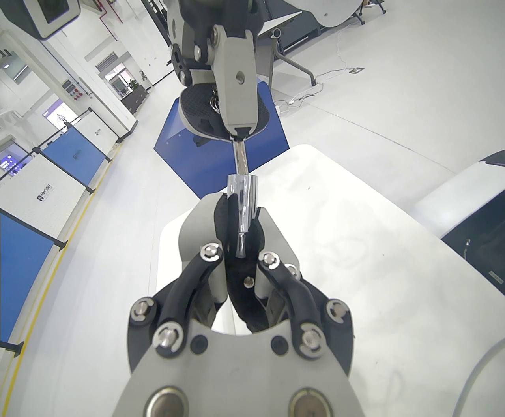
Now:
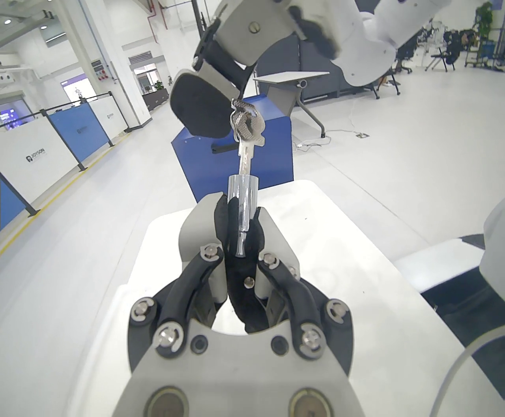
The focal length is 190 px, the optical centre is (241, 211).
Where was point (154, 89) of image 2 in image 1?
[130, 89]
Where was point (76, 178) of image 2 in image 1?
[89, 202]
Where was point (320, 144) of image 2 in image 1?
[313, 94]
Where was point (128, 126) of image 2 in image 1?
[118, 136]
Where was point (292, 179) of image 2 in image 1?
[287, 147]
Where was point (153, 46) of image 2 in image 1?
[114, 45]
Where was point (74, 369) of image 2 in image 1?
hidden
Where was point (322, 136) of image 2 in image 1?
[313, 83]
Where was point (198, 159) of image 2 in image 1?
[186, 156]
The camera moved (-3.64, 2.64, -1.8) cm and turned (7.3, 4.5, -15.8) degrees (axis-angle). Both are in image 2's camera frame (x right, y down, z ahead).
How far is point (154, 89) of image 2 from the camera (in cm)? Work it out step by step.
In image 1: (130, 89)
Lens distortion: too large to triangulate
Estimated depth ≈ 638.1 cm
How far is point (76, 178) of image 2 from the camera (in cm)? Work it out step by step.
In image 1: (89, 202)
Lens distortion: too large to triangulate
Estimated depth ≈ 329.3 cm
